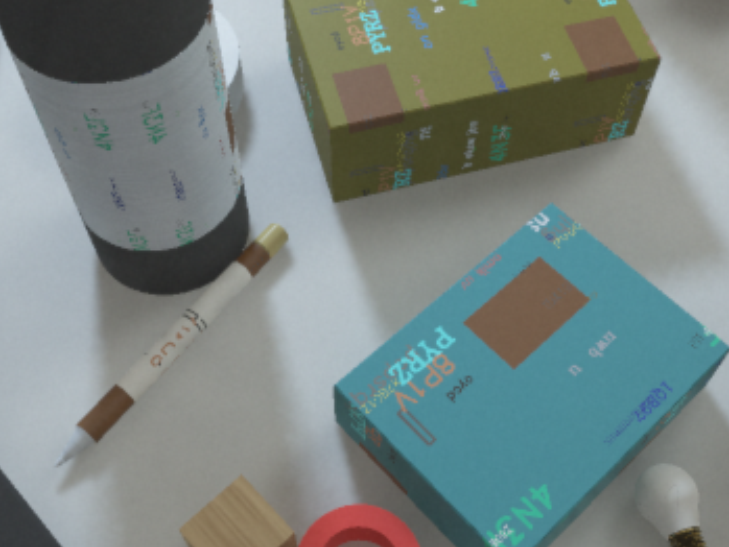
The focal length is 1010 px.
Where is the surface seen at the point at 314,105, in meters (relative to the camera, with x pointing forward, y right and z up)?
(0.483, -0.024, 0.081)

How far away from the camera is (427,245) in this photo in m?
0.488

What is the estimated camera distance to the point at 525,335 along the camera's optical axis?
42.0cm

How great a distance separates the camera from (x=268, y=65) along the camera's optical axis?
21.49 inches

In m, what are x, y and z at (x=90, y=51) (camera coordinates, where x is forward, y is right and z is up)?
(0.330, -0.091, 0.074)

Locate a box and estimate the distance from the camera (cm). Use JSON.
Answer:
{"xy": [525, 391], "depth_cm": 40.8}

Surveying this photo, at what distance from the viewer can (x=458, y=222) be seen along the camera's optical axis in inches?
19.47

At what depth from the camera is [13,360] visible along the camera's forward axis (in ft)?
1.500

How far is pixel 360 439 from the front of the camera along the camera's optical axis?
1.403 feet

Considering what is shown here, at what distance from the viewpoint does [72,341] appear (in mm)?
462

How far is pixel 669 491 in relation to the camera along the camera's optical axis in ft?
1.319
